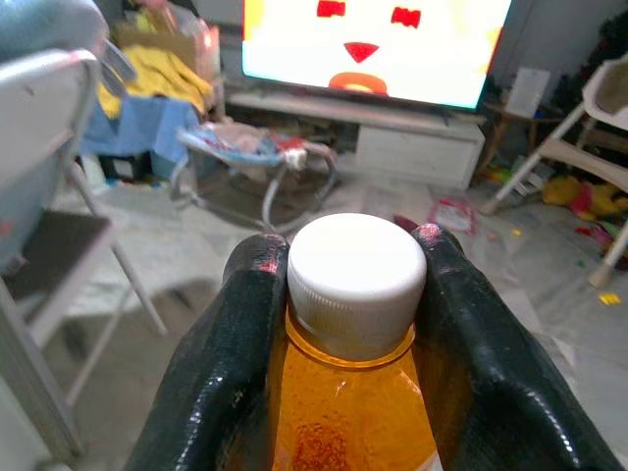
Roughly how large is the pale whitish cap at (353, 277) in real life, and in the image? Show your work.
Actual size ~ 3.0 cm
Edge pixels: (332, 354), (371, 216)
Size in pixels = sqrt((371 - 332)**2 + (354 - 216)**2) = 143 px
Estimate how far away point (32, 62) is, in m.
0.49
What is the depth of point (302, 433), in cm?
8.6
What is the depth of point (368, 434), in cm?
8.6
